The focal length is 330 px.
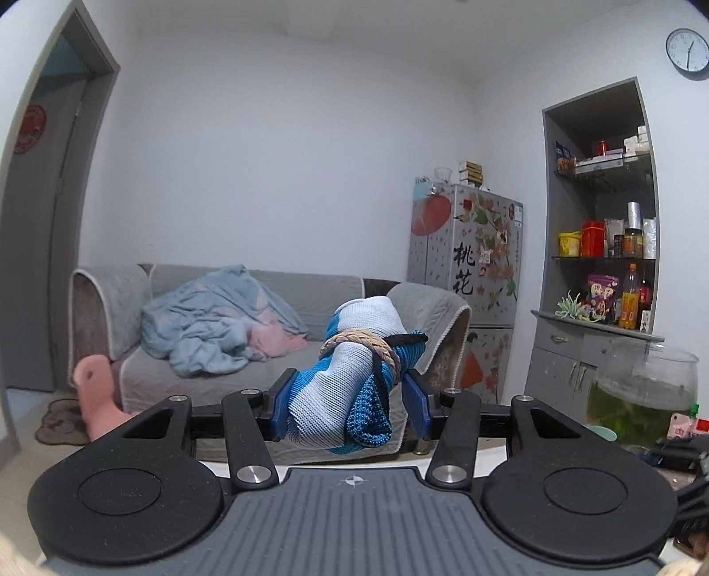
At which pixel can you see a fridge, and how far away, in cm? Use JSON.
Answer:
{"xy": [478, 249], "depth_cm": 158.2}

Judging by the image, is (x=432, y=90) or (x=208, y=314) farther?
(x=432, y=90)

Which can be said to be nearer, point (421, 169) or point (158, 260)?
point (158, 260)

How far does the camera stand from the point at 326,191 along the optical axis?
183.2 centimetres

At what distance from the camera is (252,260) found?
1740 mm

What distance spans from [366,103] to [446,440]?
218.2 centimetres

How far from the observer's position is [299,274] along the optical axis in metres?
1.763

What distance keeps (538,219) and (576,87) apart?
80.7 centimetres

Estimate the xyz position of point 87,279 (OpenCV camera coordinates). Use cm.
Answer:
(-96.9, -7.4, 92.0)

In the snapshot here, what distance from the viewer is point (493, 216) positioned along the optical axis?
1.588 m

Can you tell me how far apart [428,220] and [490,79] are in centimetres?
131.4

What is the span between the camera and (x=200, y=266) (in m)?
1.653

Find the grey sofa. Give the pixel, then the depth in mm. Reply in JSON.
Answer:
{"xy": [310, 319], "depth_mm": 1726}

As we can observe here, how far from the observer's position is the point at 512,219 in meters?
1.633

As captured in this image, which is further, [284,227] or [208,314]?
[284,227]

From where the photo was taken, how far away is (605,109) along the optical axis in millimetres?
1121

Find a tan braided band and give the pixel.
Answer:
(372, 342)

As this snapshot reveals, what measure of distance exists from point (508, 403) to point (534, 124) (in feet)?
5.393

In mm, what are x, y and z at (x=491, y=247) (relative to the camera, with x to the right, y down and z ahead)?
(719, -273, 1604)

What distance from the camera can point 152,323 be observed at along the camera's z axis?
120.9 cm

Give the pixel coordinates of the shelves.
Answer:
[607, 212]
